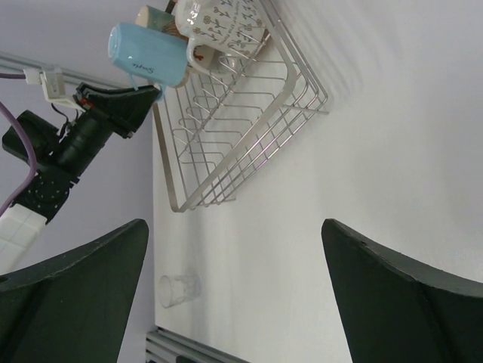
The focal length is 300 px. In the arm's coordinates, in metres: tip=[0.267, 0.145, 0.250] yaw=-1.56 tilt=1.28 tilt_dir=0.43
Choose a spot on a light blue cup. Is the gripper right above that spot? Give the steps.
Light blue cup: at (152, 54)
Where the gripper would land: (429, 233)
Gap right in the image: about -0.289 m
Gap up in the image: about 0.275 m
Image right, in the arm's axes = (cos(yaw), sin(yaw)) = (cos(-1.56), sin(-1.56)) = (0.011, -1.000)
Image up, in the arm's axes = (-sin(yaw), cos(yaw)) = (1.000, 0.011)
Move = gap right * image right + gap up * image up = -0.289 * (0.011, -1.000) + 0.275 * (1.000, 0.011) = (0.272, 0.292) m
Target = tip + move = (0.267, 0.145) + (0.272, 0.292) = (0.539, 0.437) m
Distance to move = sqrt(0.272^2 + 0.292^2) = 0.399 m
Lined up (within 0.02 m)? 0.399 >= 0.02, so no
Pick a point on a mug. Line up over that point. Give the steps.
Mug: at (229, 26)
Where the gripper would land: (429, 233)
Gap right in the image: about -0.199 m
Gap up in the image: about 0.308 m
Image right, in the arm's axes = (cos(yaw), sin(yaw)) = (cos(-1.56), sin(-1.56)) = (0.011, -1.000)
Image up, in the arm's axes = (-sin(yaw), cos(yaw)) = (1.000, 0.011)
Move = gap right * image right + gap up * image up = -0.199 * (0.011, -1.000) + 0.308 * (1.000, 0.011) = (0.306, 0.202) m
Target = tip + move = (0.267, 0.145) + (0.306, 0.202) = (0.573, 0.347) m
Distance to move = sqrt(0.306^2 + 0.202^2) = 0.367 m
Lined up before the move (within 0.02 m)? 0.367 >= 0.02, so no
